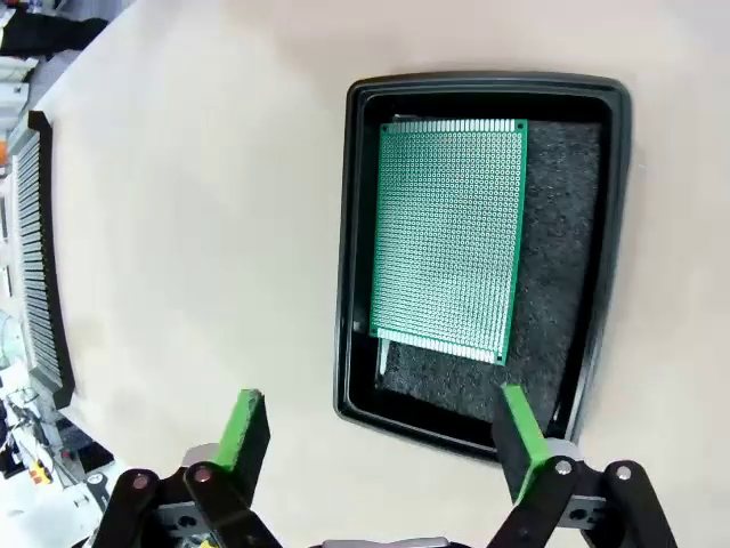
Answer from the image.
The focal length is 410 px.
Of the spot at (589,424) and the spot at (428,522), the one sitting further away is the spot at (428,522).
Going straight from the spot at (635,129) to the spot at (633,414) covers 14.6 centimeters.
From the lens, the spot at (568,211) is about 17.4 centimeters away.
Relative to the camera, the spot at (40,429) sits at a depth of 135.2 centimeters.
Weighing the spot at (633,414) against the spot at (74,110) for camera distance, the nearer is the spot at (633,414).
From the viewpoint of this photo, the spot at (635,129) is 15.8 centimeters away.
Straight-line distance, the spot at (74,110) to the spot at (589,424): 66.4 centimeters.
